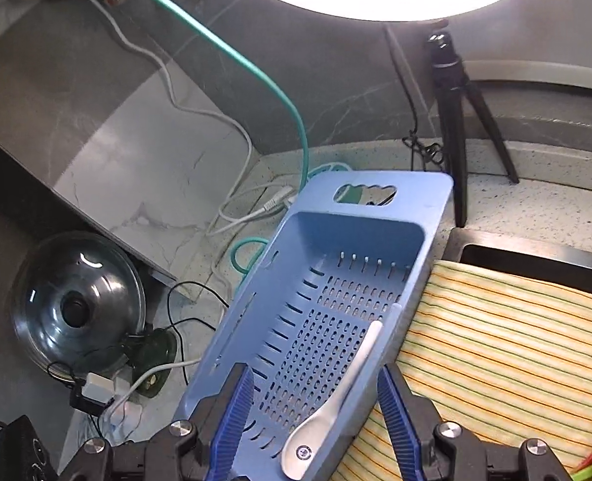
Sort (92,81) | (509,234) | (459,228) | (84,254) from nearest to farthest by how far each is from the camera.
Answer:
(509,234)
(459,228)
(92,81)
(84,254)

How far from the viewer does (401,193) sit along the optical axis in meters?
0.28

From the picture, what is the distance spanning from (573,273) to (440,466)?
27.1 cm

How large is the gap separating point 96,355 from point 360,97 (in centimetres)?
64.3

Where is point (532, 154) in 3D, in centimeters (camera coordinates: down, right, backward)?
(-11.2, 26.1, -25.9)

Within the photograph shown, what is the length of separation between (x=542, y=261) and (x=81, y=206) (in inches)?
22.87

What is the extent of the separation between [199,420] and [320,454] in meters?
0.14

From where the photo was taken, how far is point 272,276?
340mm

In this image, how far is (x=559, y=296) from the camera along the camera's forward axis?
172mm

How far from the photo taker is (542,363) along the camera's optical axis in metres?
0.16

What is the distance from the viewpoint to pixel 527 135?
0.26m

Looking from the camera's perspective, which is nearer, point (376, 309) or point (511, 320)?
point (511, 320)

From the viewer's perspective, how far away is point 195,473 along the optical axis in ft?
0.19

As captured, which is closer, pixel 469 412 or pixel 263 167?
pixel 469 412

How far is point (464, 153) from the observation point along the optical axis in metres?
0.25

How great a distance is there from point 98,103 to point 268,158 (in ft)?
1.10

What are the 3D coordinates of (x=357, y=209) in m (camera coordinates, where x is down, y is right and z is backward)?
(-0.031, 0.060, -0.293)

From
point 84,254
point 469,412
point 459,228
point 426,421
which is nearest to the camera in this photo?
point 426,421

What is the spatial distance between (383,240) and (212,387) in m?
0.24

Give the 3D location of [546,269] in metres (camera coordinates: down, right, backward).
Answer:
(0.016, 0.241, -0.221)

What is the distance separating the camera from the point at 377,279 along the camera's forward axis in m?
0.32

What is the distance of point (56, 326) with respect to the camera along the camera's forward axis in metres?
0.45

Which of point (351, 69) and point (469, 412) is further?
point (351, 69)
